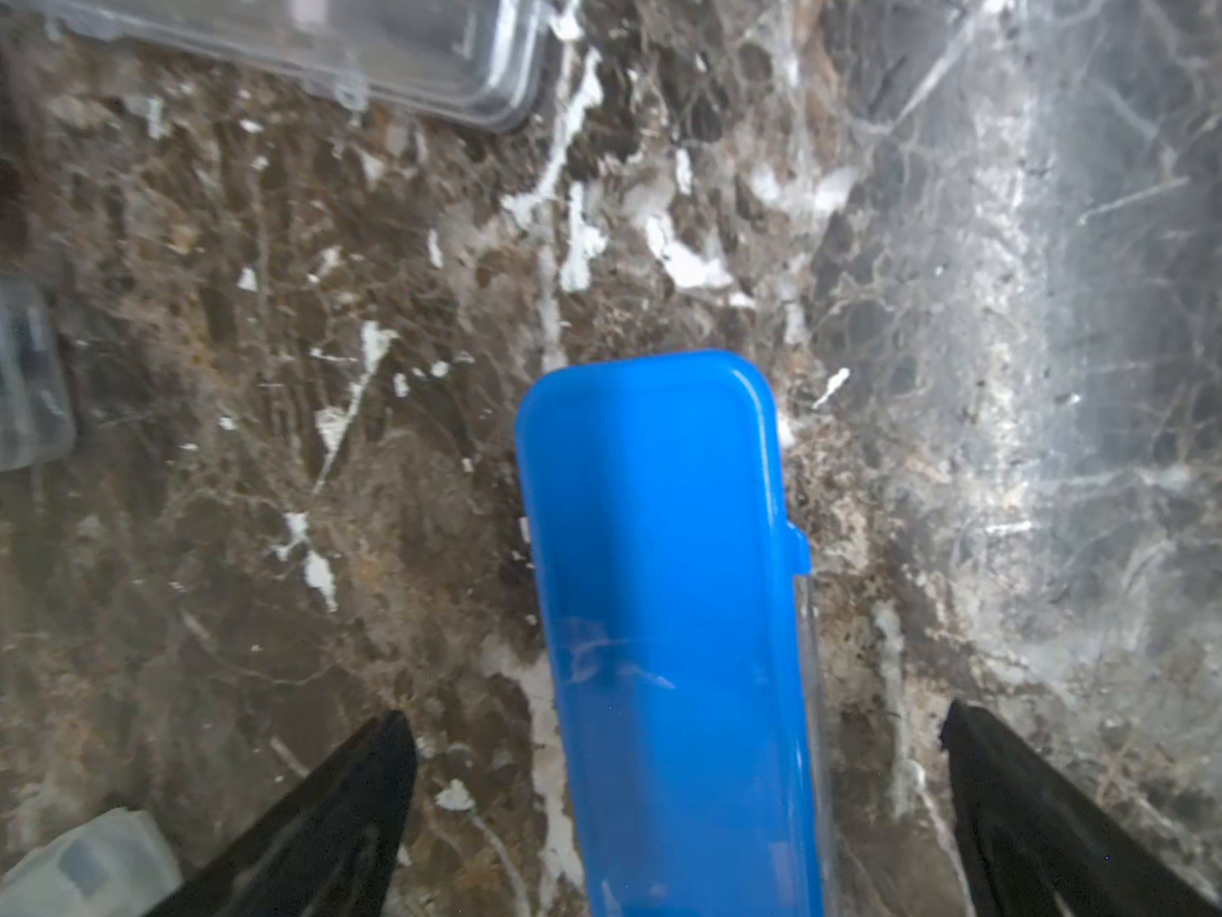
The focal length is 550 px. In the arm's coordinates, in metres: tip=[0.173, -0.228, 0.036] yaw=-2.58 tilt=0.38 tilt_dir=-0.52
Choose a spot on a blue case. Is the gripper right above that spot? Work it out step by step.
Blue case: pixel (666, 617)
Going straight down, the gripper lands at: (688, 709)
Offset right in the image: about -0.004 m
Offset up in the image: about 0.017 m
Image right, in the arm's axes = (cos(yaw), sin(yaw)) = (cos(-2.58), sin(-2.58)) = (-0.846, -0.533)
Image up, in the arm's axes = (-sin(yaw), cos(yaw)) = (0.533, -0.846)
Move = offset right * image right + offset up * image up = -0.004 * (-0.846, -0.533) + 0.017 * (0.533, -0.846) = (0.012, -0.012) m
Goal = tip + move = (0.173, -0.228) + (0.012, -0.012) = (0.185, -0.240) m
Distance to move = sqrt(0.012^2 + (-0.012)^2) = 0.017 m
Lined up (within 0.02 m)? 0.017 < 0.02, so yes
